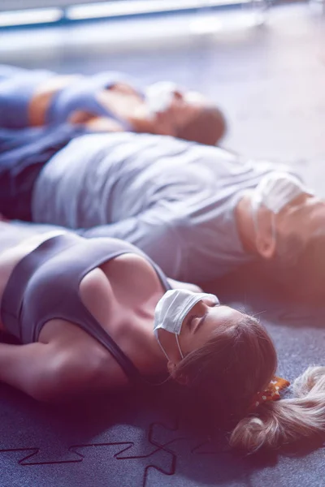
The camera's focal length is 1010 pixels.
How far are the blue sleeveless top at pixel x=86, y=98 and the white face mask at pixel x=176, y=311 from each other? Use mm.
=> ~1074mm.
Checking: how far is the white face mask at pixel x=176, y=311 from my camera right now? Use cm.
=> ~196.3cm.
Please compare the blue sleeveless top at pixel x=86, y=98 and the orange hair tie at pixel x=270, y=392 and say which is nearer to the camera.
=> The orange hair tie.
